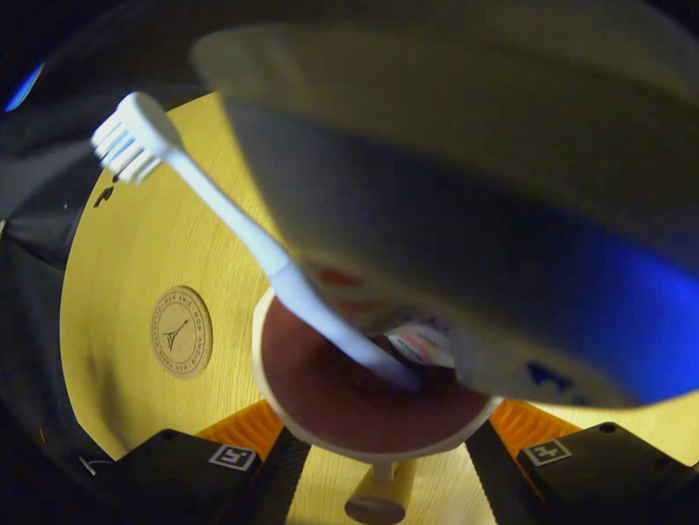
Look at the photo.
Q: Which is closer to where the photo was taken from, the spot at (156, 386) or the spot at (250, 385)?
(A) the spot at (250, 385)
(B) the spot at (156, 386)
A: A
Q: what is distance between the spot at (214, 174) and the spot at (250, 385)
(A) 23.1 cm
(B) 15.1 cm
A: A
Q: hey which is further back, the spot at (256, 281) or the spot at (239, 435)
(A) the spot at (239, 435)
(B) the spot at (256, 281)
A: B
